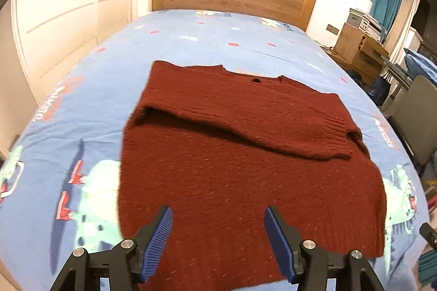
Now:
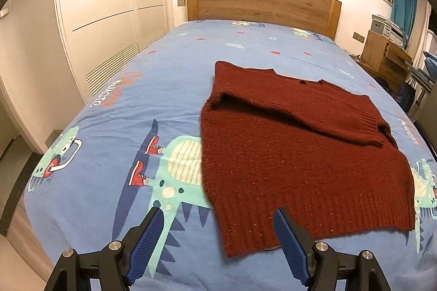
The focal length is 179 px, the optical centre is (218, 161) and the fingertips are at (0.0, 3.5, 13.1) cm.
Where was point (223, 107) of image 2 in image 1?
[150, 122]
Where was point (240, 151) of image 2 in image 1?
[160, 182]
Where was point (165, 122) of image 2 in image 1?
[91, 143]
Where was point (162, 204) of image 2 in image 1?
[86, 242]
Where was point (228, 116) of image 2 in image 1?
[152, 134]
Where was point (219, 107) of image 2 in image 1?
[144, 121]
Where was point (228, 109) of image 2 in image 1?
[155, 123]
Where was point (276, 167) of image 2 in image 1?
[202, 200]
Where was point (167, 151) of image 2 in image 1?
[88, 180]
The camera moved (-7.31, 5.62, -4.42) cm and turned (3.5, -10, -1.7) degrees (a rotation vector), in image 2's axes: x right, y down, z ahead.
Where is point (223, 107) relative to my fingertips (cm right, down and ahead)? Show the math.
Same point in image 1: (150, 122)
Lens distortion: too large to triangulate
Estimated depth ≈ 33.9 cm
Right of the camera ≈ 1.1 cm
Down from the camera ≈ -10.6 cm
From the fingertips = (right, down, depth) - fingertips = (1.1, -10.6, 33.9) - (0.0, 3.5, 13.1) = (1.1, -14.1, 20.8) cm
Between the fingers? no
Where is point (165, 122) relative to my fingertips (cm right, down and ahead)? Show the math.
Same point in image 1: (91, 143)
Lens distortion: too large to triangulate
Estimated depth ≈ 34.0 cm
Right of the camera ≈ -10.5 cm
Down from the camera ≈ -7.9 cm
From the fingertips = (right, down, depth) - fingertips = (-10.5, -7.9, 34.0) - (0.0, 3.5, 13.1) = (-10.5, -11.4, 20.9) cm
Between the fingers? no
